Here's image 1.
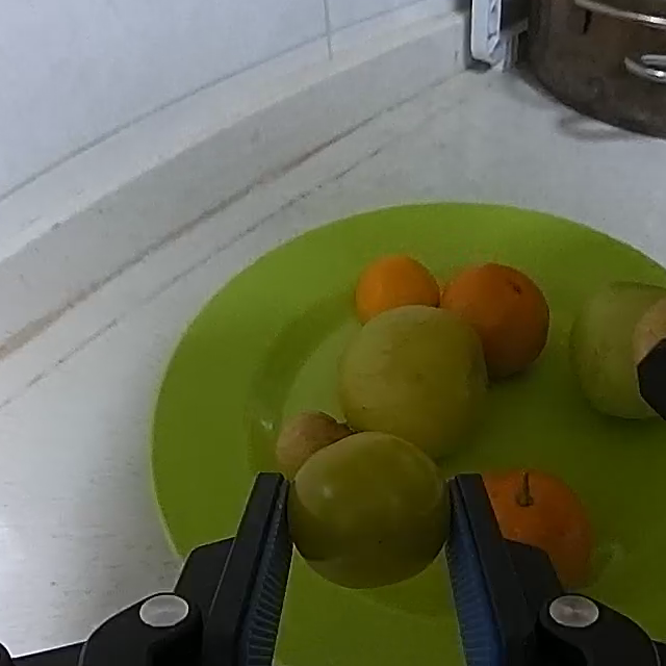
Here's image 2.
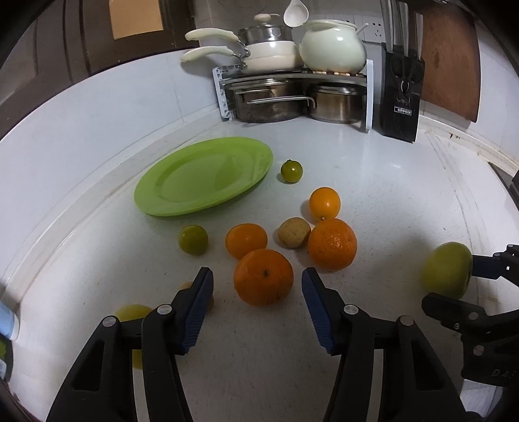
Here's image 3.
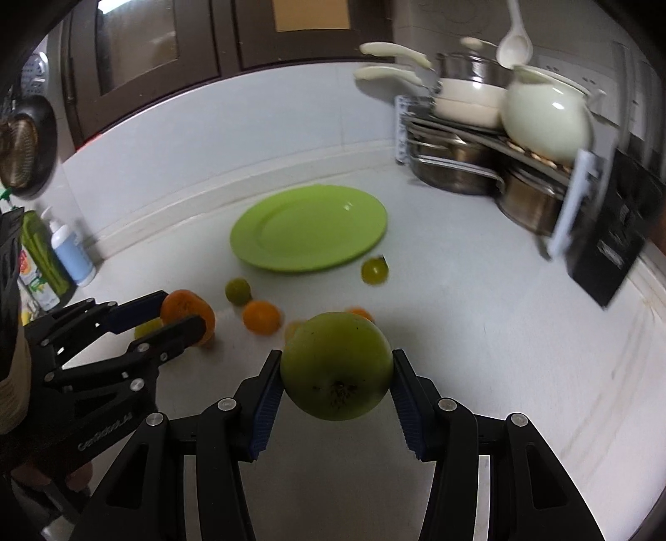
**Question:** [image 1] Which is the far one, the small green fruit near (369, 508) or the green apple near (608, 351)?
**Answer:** The green apple.

